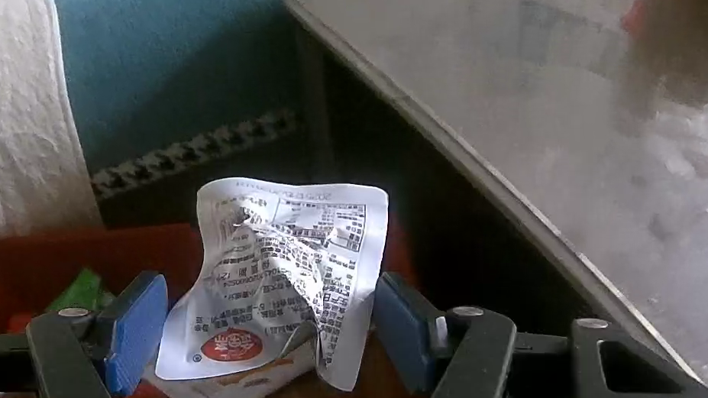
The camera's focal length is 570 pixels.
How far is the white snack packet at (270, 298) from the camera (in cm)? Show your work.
Real size ≈ 4.9 cm
Opposite edges: (267, 363), (277, 183)
Size in the image = √((277 - 267)² + (363 - 183)²) = 180 px
Distance from the camera = focal length × real size / size in the image = 570 × 4.9 / 180 = 15.5 cm
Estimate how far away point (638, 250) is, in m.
0.17
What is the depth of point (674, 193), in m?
0.18
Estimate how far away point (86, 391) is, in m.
0.07
